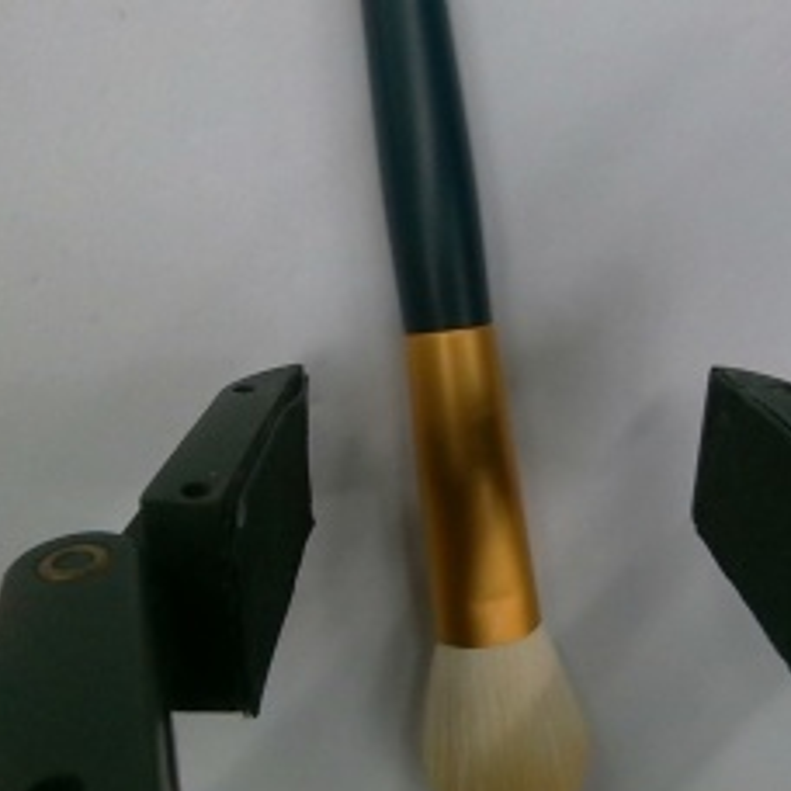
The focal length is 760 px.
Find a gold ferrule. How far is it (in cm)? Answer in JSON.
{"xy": [483, 591], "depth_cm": 10.8}
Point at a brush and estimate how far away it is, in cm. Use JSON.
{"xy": [504, 719], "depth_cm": 10.6}
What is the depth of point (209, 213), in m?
0.105
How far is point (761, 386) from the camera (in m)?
0.087
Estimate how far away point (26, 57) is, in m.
0.099
